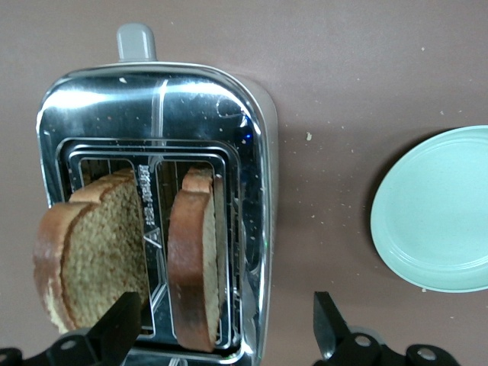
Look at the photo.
Prompt: Which way should the camera pan to push the toaster further from the centre of the view, right or left?
Response: Right.

Prompt: Would the test x > width / 2 evaluate to true for the toaster?
Response: No.

